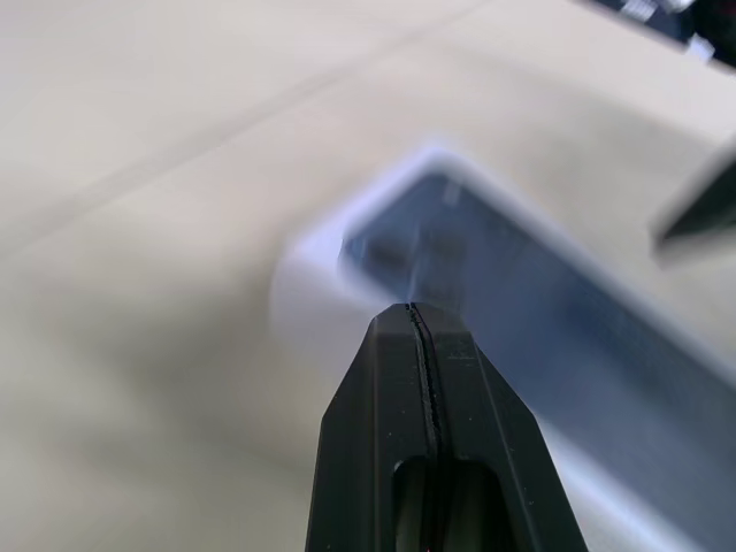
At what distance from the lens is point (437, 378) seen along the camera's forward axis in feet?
0.217

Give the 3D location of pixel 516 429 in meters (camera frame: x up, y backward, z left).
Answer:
(-0.021, -0.061, -0.020)

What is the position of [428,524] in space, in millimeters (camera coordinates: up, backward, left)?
(-34, -62, -8)

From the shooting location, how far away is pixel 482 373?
2.65 inches

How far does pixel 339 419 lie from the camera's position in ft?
0.208

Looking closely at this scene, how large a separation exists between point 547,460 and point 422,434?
17 millimetres

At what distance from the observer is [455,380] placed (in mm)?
65

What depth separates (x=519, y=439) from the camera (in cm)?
6.0

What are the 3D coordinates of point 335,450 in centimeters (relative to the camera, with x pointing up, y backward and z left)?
(-2.3, -5.9, 0.4)

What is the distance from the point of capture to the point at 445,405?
6.2 centimetres

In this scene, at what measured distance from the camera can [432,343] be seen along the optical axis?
7.2 cm

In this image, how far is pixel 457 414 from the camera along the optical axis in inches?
2.39

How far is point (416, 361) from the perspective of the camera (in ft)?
0.227
